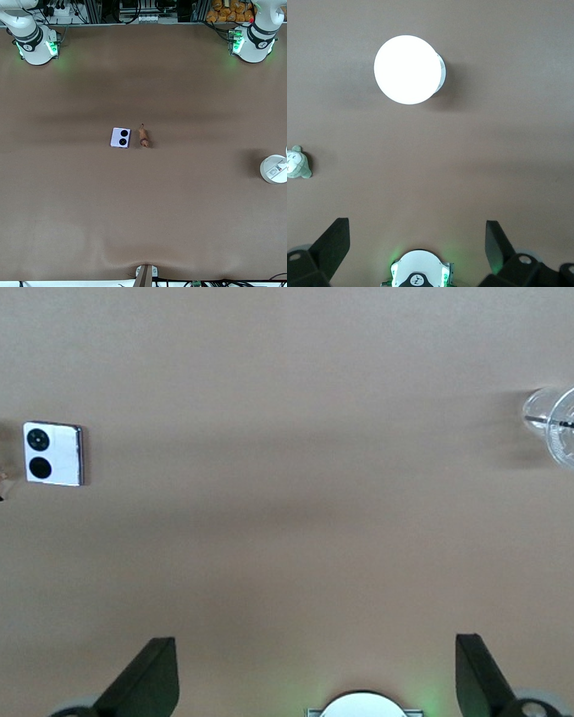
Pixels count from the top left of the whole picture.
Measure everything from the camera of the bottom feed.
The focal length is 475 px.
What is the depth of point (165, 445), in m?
0.649
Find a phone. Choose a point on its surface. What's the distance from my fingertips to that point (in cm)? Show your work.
Where the fingertips would meet: pixel (317, 643), depth ≈ 16.4 cm
Phone: pixel (53, 456), depth ≈ 64.5 cm
Forward = object depth − fingertip depth = 64.5 − 16.4 = 48.1 cm
Right of the fingertips ≈ -39.6 cm
Down from the fingertips ≈ -8.2 cm
Distance = √(forward² + right² + down²) = √(48.1² + (-39.6)² + (-8.2)²) = 62.8 cm
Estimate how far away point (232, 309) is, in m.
0.600
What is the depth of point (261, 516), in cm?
66.8
